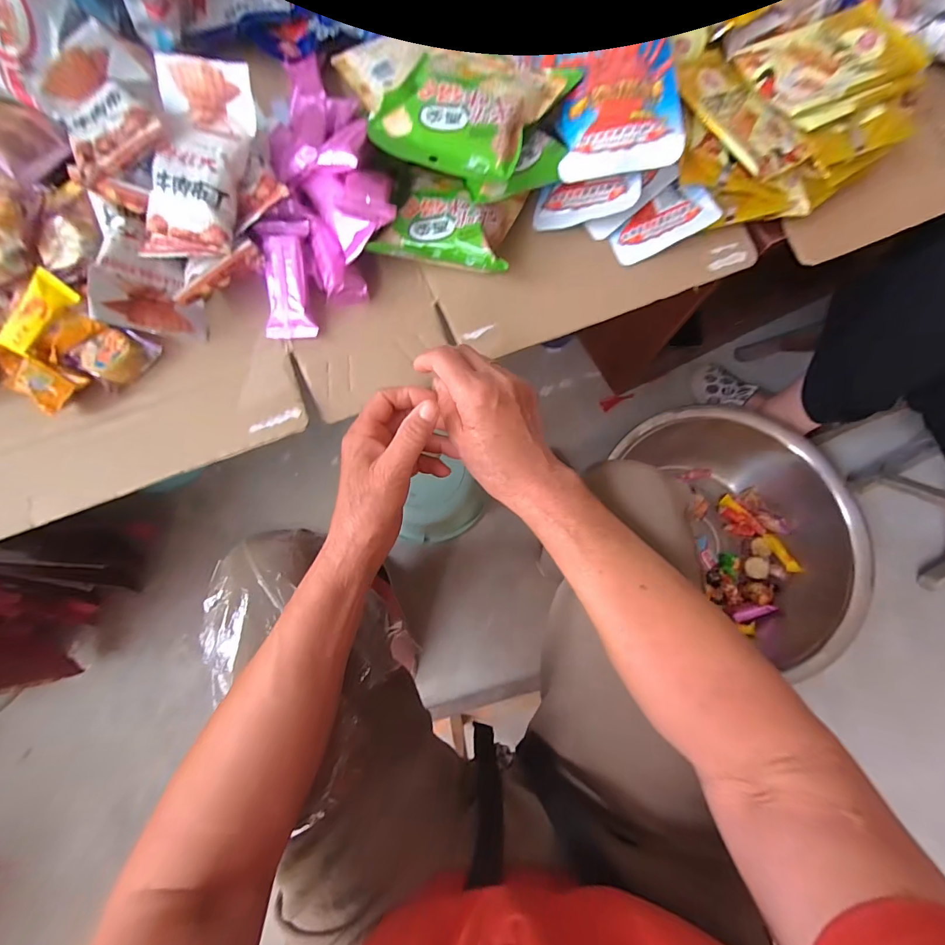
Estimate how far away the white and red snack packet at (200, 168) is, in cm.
32.1
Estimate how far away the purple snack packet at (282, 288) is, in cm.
35.8
